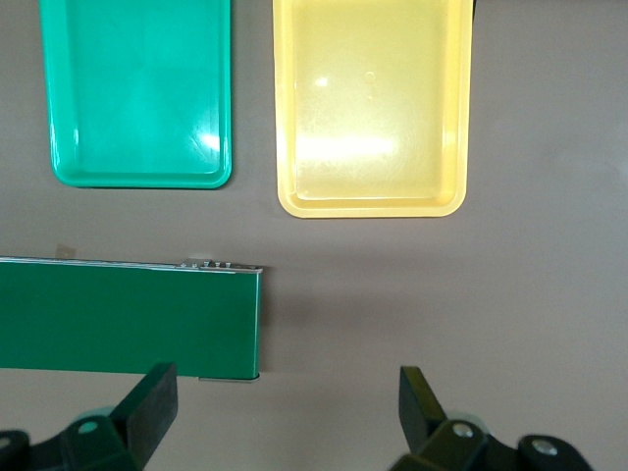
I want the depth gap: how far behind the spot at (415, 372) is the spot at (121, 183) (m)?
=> 0.397
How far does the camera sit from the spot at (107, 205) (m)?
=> 0.558
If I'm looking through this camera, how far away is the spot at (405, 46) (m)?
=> 0.530
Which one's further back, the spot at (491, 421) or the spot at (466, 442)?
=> spot at (491, 421)
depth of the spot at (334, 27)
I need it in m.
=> 0.528
